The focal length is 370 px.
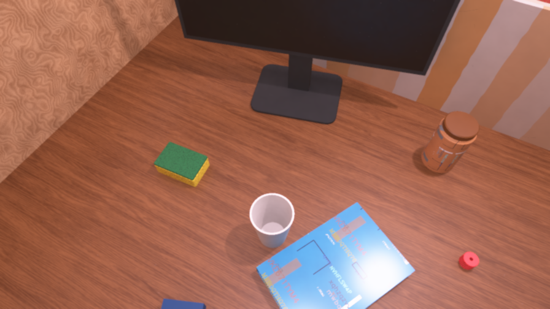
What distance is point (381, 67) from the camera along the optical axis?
2.722ft

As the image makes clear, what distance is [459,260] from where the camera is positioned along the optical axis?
2.395ft

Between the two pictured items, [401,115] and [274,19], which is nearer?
[274,19]

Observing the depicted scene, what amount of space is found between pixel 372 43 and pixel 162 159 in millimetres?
519

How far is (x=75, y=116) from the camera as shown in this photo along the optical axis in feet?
3.061

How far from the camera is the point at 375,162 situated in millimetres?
855

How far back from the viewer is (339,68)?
39.28 inches

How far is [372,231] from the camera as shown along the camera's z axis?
73.7 centimetres

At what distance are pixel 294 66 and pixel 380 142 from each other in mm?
277

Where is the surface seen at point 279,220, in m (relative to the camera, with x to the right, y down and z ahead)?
(0.009, 0.135, 0.758)

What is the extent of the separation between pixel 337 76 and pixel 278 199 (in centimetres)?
44.4

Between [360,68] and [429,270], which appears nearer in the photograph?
[429,270]

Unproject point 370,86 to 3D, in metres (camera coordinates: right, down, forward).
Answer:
(0.254, -0.180, 0.983)

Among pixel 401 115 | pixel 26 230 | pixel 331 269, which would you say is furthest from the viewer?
pixel 401 115

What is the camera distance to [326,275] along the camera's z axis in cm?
69.1

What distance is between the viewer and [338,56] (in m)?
0.831

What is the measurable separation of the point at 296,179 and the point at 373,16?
375mm
